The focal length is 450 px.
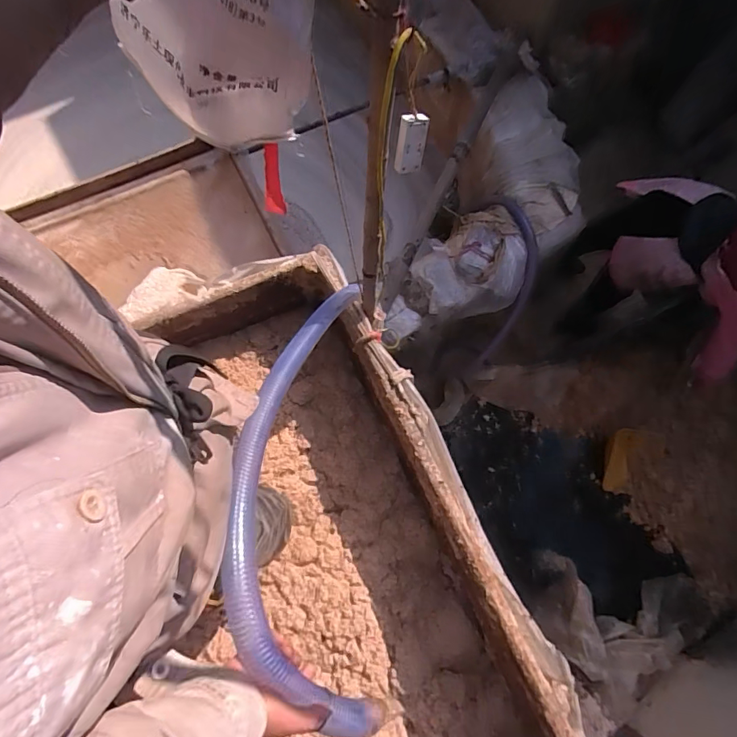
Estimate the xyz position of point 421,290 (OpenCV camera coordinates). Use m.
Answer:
(0.210, -0.322, 1.782)

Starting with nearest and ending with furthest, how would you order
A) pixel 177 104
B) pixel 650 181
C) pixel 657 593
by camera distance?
pixel 177 104, pixel 650 181, pixel 657 593

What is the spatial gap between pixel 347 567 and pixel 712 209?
1672mm

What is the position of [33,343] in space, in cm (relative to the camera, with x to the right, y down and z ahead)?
(-17.7, -1.4, 23.2)

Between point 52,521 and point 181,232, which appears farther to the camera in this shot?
point 181,232

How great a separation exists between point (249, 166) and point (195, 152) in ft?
0.767

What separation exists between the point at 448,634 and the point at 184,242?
173.6 centimetres

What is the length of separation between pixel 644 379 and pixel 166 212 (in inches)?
93.31

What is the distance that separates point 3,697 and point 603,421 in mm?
2569

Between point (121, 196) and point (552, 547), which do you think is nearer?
point (121, 196)

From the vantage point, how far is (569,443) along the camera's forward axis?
231.1cm

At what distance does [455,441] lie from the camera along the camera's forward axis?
7.464ft

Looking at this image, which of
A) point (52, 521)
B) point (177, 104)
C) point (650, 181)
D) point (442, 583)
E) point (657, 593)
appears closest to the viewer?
point (52, 521)

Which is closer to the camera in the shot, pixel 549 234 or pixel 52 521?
pixel 52 521

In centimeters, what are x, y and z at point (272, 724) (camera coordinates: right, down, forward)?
(-10.7, 39.1, 52.3)

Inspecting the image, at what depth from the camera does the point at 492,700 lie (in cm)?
117.8

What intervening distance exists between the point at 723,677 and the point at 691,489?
734mm

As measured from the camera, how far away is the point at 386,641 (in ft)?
3.908

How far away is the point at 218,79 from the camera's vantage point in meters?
0.461

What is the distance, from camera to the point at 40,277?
227 millimetres

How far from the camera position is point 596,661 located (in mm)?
1543

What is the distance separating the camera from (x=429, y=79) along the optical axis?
2.040 m

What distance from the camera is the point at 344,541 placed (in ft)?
4.059
